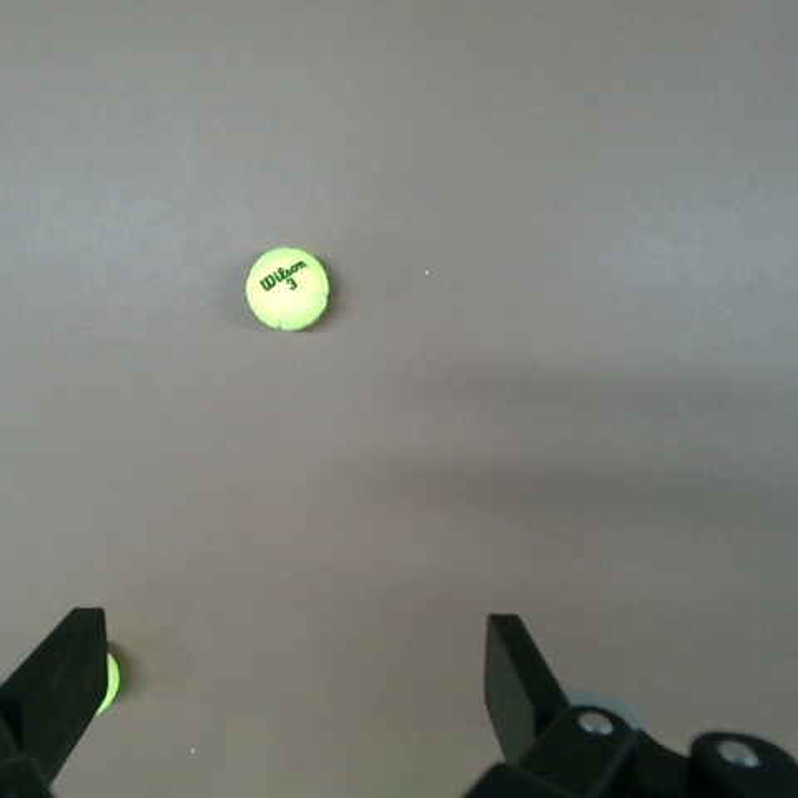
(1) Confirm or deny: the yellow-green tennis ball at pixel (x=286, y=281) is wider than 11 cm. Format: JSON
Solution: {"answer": false}
